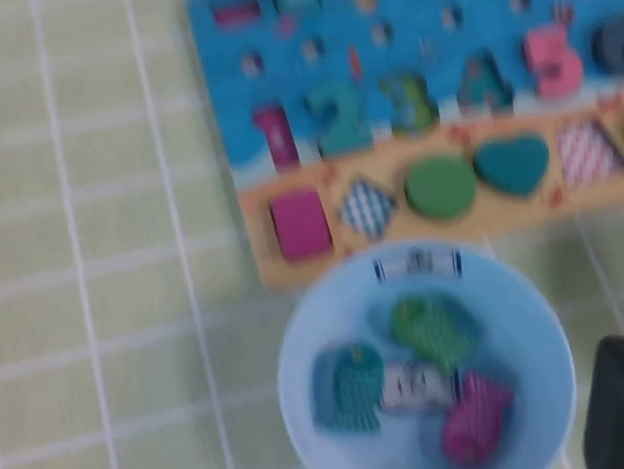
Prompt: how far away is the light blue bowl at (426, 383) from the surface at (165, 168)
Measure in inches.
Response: 6.6 in

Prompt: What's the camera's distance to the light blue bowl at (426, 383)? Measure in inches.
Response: 14.4 in

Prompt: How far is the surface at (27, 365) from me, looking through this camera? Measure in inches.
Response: 14.9 in

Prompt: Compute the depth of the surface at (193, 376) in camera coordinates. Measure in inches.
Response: 14.8 in

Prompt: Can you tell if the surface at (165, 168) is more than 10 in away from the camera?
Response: yes

